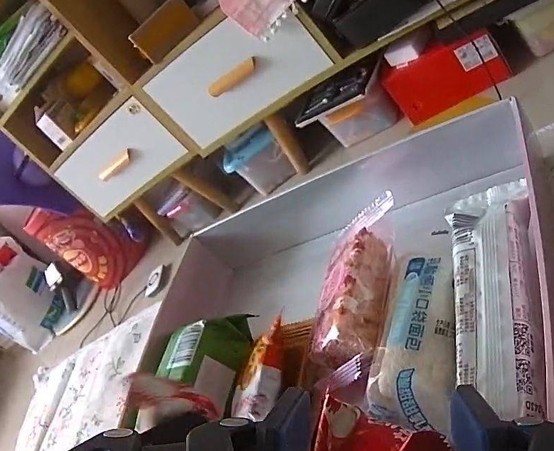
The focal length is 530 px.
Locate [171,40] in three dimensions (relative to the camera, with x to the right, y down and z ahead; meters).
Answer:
(-0.226, -0.373, 1.027)

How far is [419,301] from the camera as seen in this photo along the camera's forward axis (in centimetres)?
23.1

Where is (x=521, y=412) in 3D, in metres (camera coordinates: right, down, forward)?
(0.082, 0.064, 0.160)

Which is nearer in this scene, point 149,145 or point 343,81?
point 343,81

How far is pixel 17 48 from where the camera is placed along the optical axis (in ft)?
3.450

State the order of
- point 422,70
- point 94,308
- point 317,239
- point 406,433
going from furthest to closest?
1. point 94,308
2. point 422,70
3. point 317,239
4. point 406,433

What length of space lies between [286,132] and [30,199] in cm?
77.5

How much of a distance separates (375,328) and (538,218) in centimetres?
9.0

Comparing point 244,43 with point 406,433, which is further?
point 244,43

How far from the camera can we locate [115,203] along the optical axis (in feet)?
4.407

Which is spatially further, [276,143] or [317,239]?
[276,143]

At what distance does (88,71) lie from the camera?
1263 mm

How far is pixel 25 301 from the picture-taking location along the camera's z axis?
5.766 feet

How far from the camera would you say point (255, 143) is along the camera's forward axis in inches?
47.15

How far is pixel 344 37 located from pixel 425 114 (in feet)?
0.720

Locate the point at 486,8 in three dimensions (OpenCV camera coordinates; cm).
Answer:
(35.1, -39.3, 83.1)

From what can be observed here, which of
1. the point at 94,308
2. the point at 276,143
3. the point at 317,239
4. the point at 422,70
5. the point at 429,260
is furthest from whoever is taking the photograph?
the point at 94,308

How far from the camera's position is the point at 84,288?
173.7cm

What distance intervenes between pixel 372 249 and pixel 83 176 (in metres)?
1.165

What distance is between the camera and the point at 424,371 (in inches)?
8.15

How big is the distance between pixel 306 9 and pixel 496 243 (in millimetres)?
805

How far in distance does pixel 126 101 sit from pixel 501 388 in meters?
1.086

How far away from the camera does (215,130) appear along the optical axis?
1136 mm
